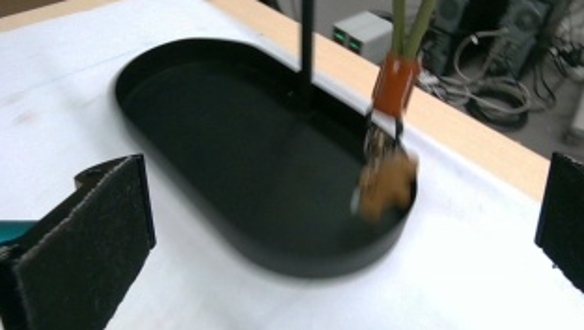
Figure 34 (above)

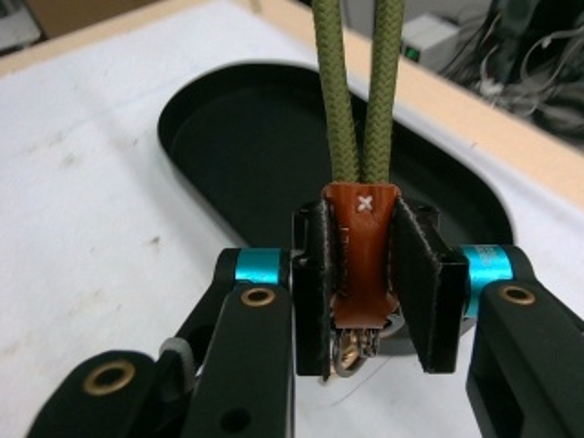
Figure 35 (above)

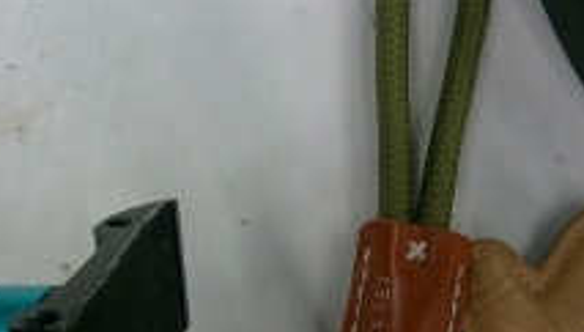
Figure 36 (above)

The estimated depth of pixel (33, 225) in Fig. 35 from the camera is 30.4 cm.
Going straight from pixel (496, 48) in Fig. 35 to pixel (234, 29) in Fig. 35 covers 130.8 cm.
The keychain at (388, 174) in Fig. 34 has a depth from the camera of 26.8 cm.
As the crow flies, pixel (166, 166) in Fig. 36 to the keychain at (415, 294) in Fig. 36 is 5.9 cm.
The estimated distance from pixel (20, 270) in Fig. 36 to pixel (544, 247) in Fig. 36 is 11.1 cm.
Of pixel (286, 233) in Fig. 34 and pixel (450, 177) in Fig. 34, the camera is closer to pixel (286, 233) in Fig. 34.
